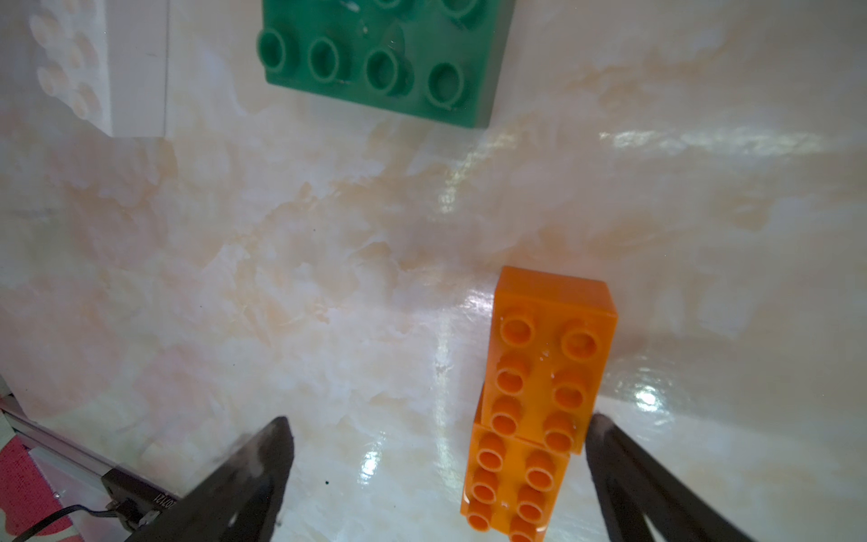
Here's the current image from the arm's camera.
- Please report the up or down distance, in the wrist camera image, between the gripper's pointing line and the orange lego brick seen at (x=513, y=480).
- 2 centimetres down
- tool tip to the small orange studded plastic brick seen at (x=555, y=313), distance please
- 5 centimetres
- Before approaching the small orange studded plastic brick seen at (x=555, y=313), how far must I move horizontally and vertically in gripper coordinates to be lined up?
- 3 centimetres right, then 4 centimetres up
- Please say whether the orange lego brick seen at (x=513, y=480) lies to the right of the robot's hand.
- Yes
